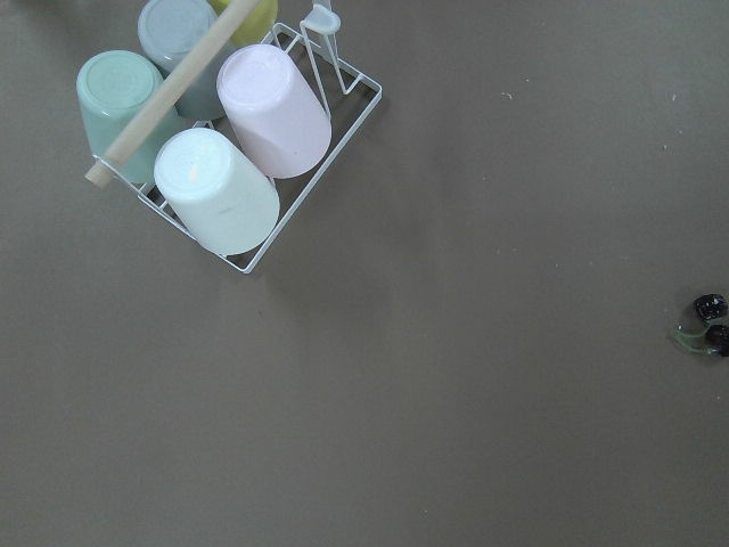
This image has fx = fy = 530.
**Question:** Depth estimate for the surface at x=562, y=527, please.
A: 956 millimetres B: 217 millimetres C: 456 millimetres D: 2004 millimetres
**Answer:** C: 456 millimetres

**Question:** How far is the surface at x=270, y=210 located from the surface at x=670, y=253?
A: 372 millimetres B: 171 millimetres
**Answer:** A: 372 millimetres

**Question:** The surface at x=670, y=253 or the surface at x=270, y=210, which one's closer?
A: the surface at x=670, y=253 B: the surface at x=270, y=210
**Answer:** B: the surface at x=270, y=210

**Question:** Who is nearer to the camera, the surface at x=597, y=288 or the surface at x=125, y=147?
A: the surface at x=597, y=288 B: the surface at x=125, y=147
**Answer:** B: the surface at x=125, y=147

